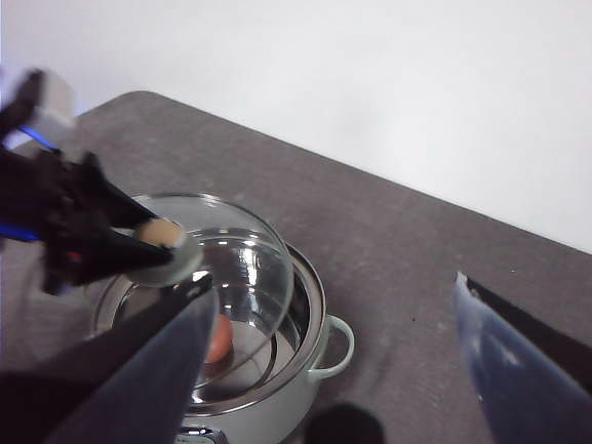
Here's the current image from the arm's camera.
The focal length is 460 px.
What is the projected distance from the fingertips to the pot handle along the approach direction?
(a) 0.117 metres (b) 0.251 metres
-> b
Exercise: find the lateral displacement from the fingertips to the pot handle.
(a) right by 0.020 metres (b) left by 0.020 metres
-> b
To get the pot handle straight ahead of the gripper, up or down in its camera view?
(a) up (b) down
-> b
